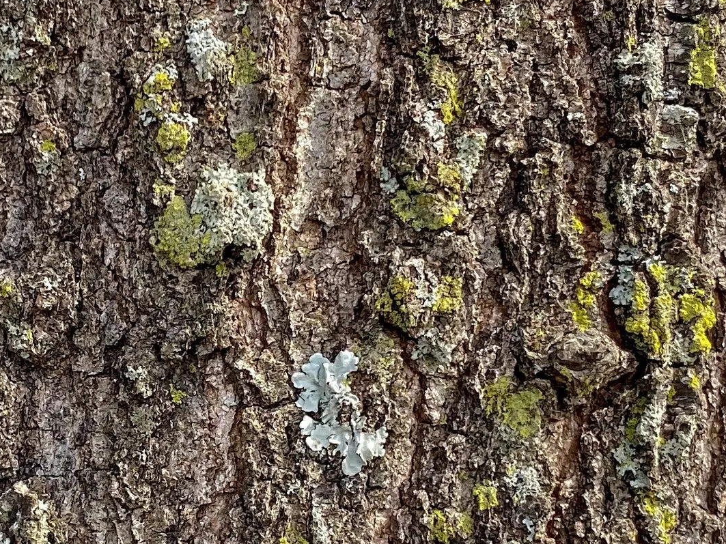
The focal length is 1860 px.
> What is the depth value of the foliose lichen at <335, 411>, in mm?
Around 611 millimetres.
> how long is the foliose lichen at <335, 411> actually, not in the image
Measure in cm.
Around 4.2 centimetres.
